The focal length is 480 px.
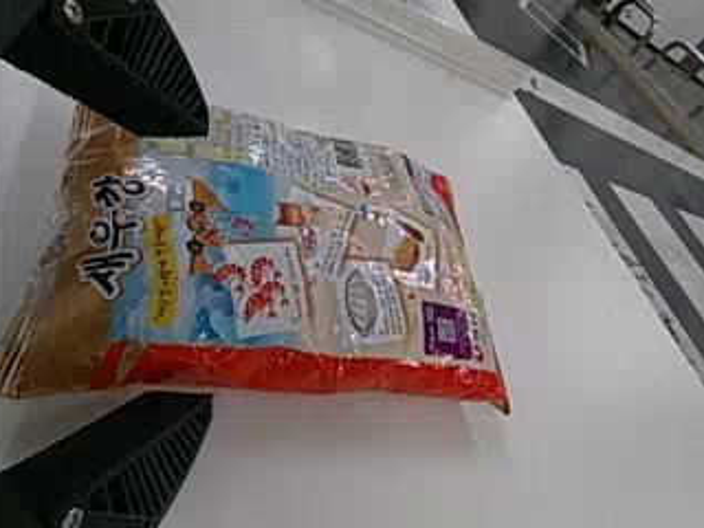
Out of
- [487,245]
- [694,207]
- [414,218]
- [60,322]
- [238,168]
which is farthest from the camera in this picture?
[694,207]

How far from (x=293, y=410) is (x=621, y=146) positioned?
4.46 m

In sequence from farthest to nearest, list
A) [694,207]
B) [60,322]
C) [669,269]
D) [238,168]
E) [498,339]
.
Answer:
[694,207], [669,269], [498,339], [238,168], [60,322]

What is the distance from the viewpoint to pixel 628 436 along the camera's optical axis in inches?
12.40

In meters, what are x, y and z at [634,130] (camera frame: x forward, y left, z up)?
(4.456, -2.771, 1.308)

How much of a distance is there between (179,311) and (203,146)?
0.267ft

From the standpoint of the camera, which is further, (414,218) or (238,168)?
(414,218)

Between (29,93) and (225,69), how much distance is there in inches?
5.31

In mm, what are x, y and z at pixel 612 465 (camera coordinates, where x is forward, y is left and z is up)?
(291, -166, -128)

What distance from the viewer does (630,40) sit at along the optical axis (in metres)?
7.39

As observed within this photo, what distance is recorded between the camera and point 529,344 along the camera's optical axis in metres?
0.33

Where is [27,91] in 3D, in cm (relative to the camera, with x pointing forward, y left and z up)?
(26.0, 16.8, 9.0)

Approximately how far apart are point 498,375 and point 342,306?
0.09 metres

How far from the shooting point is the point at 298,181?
227 millimetres

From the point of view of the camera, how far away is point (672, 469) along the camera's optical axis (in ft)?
1.03

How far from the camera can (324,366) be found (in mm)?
195

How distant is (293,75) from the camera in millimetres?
396

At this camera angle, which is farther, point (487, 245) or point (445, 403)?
point (487, 245)

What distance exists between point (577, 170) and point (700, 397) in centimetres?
287.1

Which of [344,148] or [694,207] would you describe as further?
[694,207]

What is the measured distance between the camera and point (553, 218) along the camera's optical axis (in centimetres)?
47.0

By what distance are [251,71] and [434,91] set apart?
9.16 inches

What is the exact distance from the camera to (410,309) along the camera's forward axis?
22.2cm
